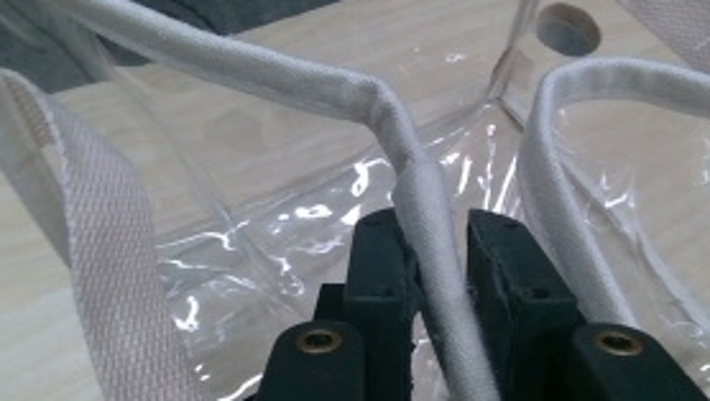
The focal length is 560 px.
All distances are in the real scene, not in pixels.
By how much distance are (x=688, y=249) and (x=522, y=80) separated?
0.143m

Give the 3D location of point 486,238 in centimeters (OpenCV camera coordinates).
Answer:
(2.3, 0.7, 9.7)

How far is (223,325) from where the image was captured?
28.6 cm

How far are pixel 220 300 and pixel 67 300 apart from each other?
0.072m

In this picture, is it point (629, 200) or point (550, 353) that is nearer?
point (550, 353)

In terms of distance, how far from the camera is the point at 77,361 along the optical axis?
10.28 inches

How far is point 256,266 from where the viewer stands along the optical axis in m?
0.299

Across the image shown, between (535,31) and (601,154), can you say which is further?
(535,31)

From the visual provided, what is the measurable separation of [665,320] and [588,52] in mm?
188

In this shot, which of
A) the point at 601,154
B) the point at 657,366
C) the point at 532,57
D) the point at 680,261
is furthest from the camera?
the point at 532,57

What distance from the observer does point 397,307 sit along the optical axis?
0.256 ft

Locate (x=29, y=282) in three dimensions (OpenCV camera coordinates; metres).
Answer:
(-0.160, 0.041, 0.280)

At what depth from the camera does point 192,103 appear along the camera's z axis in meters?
0.338

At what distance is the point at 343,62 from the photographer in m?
0.356

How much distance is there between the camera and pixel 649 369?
0.207 ft

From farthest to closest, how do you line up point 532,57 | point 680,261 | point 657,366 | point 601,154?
point 532,57 → point 601,154 → point 680,261 → point 657,366

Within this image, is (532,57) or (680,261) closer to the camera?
(680,261)

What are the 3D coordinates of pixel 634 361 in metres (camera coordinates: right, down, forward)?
(0.034, 0.020, 0.065)

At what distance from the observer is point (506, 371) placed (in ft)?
0.262

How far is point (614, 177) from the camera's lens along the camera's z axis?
0.321 m

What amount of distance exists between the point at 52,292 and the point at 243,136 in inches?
5.08

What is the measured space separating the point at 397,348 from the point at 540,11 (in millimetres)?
367

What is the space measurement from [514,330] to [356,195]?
0.245 metres
